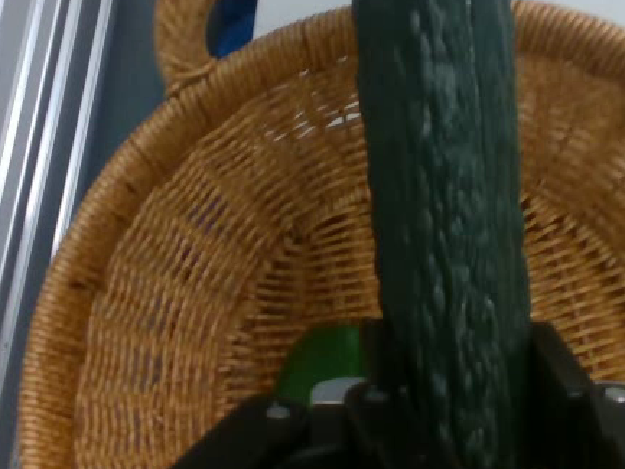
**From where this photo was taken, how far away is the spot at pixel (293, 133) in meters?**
I'd say 0.350 meters.

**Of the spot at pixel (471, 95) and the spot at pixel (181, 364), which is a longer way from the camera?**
The farther one is the spot at pixel (181, 364).

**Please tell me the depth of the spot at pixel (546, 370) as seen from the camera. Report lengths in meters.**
Approximately 0.154 meters.

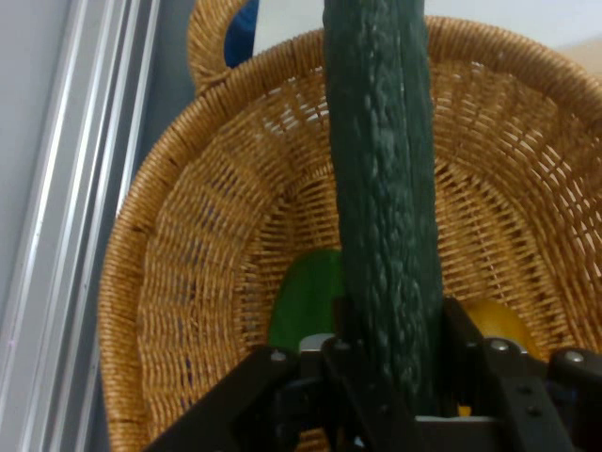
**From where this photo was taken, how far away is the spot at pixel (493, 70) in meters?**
I'd say 0.279 meters.

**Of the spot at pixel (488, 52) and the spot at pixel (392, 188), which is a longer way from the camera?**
The farther one is the spot at pixel (488, 52).

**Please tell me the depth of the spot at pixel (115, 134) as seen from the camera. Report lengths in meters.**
Approximately 0.437 meters.

